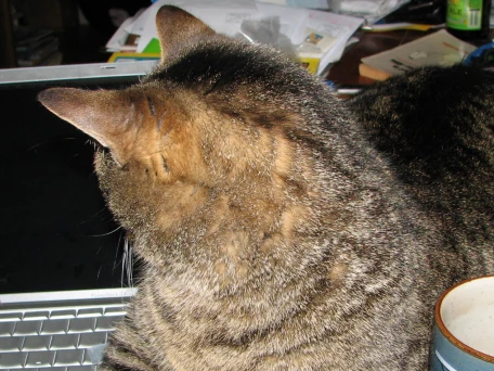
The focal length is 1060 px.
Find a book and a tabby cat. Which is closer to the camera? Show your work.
Book: pixel (416, 55), depth ≈ 114.1 cm
Tabby cat: pixel (309, 258), depth ≈ 64.4 cm
Comparison: 64.4 < 114.1
Closer: tabby cat
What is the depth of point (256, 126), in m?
0.617
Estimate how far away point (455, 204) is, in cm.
78.0
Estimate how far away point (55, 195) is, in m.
0.836
